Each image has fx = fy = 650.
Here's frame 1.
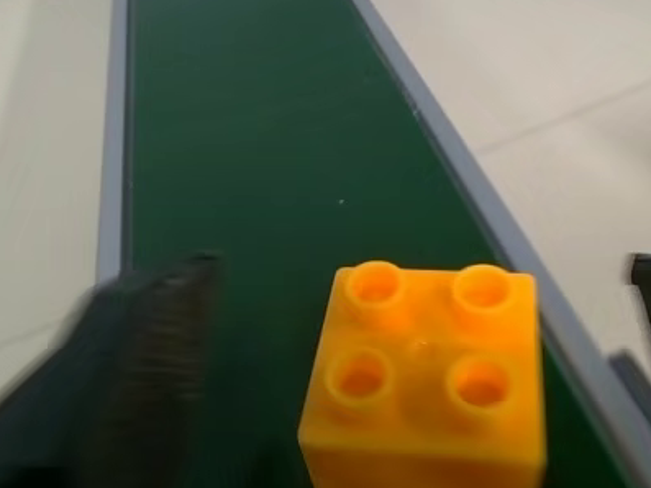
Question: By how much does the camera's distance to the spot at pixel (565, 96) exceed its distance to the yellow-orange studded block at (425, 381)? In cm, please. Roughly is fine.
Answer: 20

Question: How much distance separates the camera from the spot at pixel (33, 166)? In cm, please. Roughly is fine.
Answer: 31

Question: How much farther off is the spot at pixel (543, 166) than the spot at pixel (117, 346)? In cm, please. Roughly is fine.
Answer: 18

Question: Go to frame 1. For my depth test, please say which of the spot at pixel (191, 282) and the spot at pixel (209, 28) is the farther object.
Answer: spot at pixel (209, 28)

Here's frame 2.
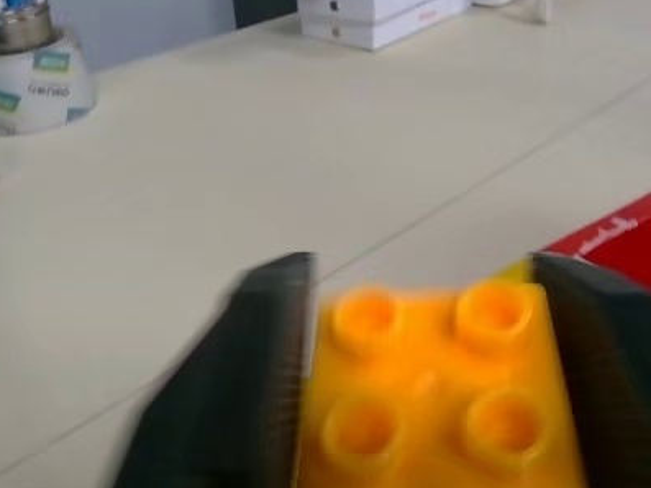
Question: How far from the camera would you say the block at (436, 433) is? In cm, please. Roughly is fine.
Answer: 7

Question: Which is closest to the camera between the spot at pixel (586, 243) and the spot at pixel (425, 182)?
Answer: spot at pixel (586, 243)

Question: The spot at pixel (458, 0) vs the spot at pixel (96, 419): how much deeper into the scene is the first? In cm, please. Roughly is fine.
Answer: 41

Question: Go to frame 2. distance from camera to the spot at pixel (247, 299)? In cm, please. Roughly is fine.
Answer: 9

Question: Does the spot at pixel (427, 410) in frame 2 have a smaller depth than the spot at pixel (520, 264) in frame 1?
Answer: Yes.

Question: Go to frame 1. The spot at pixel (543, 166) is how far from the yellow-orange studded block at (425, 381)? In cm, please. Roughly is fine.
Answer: 19

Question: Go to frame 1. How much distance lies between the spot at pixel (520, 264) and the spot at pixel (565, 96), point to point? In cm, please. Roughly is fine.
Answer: 19

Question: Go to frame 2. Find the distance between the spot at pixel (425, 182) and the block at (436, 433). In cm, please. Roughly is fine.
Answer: 33

